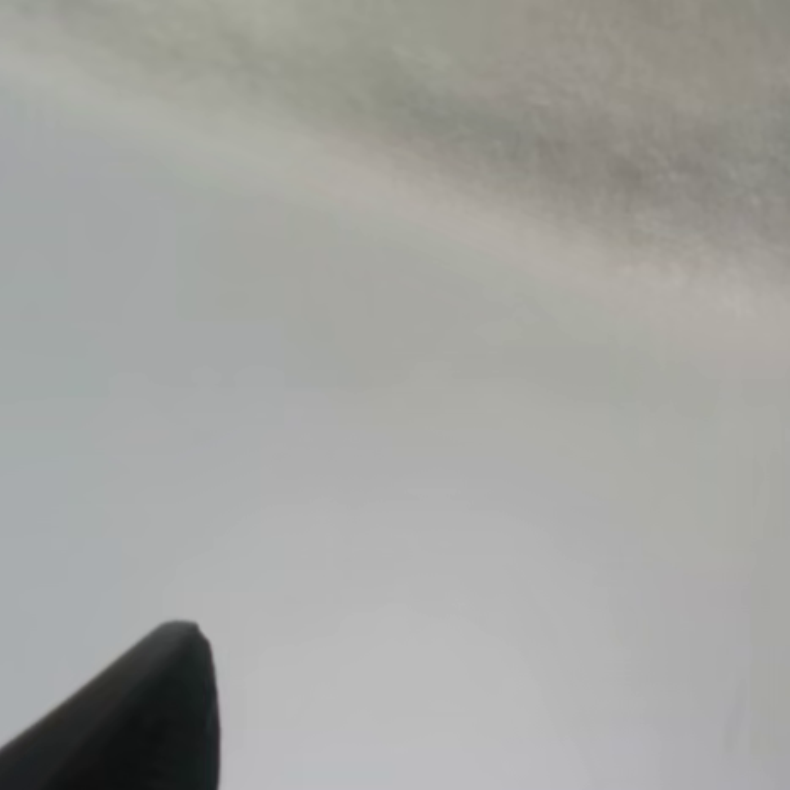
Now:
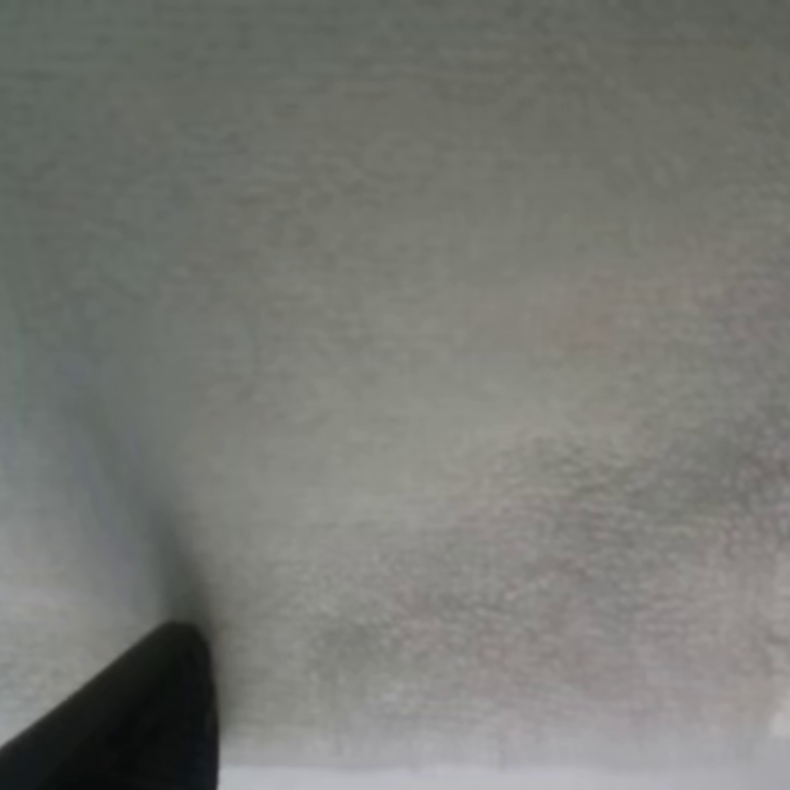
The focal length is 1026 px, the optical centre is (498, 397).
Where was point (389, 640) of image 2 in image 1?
[662, 179]
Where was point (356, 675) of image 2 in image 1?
[629, 199]
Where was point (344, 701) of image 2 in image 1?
[614, 217]
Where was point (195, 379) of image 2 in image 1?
out of view
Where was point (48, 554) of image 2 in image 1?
[488, 52]
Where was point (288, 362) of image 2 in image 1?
out of view
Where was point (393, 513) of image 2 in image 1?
[703, 86]
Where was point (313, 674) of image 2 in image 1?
[604, 190]
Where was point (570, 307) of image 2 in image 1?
out of view
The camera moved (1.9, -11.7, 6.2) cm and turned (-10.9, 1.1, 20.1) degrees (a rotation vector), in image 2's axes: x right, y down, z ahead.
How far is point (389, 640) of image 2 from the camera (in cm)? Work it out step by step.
Same point in image 1: (662, 179)
Lens distortion: small
With the camera's turn undone = (662, 179) rotated by (10.9, -1.1, -20.1) degrees = (527, -75)
Parallax in y = -75 - 640 = -715 px
Pixels from centre = -75 - 397 = -472 px
Depth = (focal length * move down - pixels from centre * move ahead) / parallax = (1026 * (-11.7) - (-472) * 6.2) / (-715) = (-12004.2 - (-2926.4)) / (-715) = -9077.8 / (-715) = 12.7 cm
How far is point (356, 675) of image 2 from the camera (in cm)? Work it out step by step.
Same point in image 1: (629, 199)
Lens distortion: small
With the camera's turn undone = (629, 199) rotated by (10.9, -1.1, -20.1) degrees = (501, -42)
Parallax in y = -42 - 675 = -717 px
Pixels from centre = -42 - 397 = -439 px
Depth = (focal length * move down - pixels from centre * move ahead) / parallax = (1026 * (-11.7) - (-439) * 6.2) / (-717) = (-12004.2 - (-2721.8)) / (-717) = -9282.4 / (-717) = 12.9 cm
